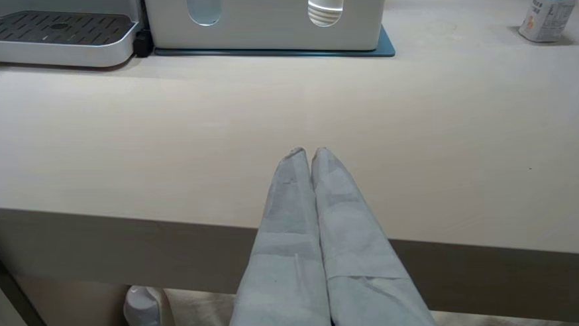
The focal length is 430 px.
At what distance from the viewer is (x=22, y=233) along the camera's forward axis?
1.159ft

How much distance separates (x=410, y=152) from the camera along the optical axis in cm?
40.0

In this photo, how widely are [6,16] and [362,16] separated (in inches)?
17.83

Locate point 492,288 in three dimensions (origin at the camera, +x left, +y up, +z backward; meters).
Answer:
(-0.164, -0.102, -0.348)

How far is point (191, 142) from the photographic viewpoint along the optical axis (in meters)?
0.399

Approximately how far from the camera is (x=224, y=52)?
0.541 meters

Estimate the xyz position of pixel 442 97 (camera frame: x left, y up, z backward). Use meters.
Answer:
(-0.165, 0.071, -0.479)

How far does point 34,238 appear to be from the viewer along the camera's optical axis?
14.00 inches

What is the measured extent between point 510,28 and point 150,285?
0.594 meters

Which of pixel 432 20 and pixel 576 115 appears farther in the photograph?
pixel 432 20

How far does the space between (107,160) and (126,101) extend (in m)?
0.098

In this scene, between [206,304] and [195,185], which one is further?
[206,304]

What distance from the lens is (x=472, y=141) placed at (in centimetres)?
41.6

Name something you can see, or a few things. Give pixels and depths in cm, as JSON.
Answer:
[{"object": "counter", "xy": [113, 142], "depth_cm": 39.8}]

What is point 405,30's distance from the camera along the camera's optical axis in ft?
2.032

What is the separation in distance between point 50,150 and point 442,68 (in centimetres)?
44.1

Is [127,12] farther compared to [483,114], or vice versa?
[127,12]

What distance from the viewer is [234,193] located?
34.8cm
